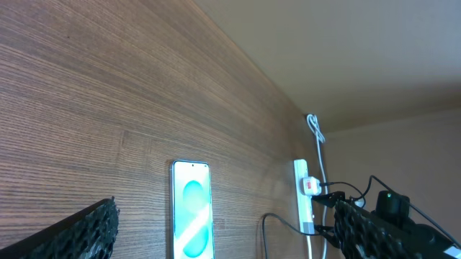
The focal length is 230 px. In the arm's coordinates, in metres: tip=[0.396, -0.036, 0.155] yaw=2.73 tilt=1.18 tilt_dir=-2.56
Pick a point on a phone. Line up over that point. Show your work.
Phone: pixel (192, 238)
Where the gripper would land: (59, 222)
Error right in the image ≈ 0.150 m
Error up in the image ≈ -0.011 m
Image right, in the arm's axes = (cos(yaw), sin(yaw)) = (cos(2.73), sin(2.73)) = (-0.916, 0.400)
Image up, in the arm's axes = (-sin(yaw), cos(yaw)) = (-0.400, -0.916)
Move = error right × image right + error up × image up = 0.150 × (-0.916, 0.400) + (-0.011) × (-0.400, -0.916) = (-0.133, 0.070) m
Goal = tip + move = (0.396, -0.036) + (-0.133, 0.070) = (0.263, 0.034) m
Distance to move = √((-0.133)² + 0.070²) = 0.150 m
Lined up before the move (within 0.02 m)? 0.150 ≥ 0.02, so no
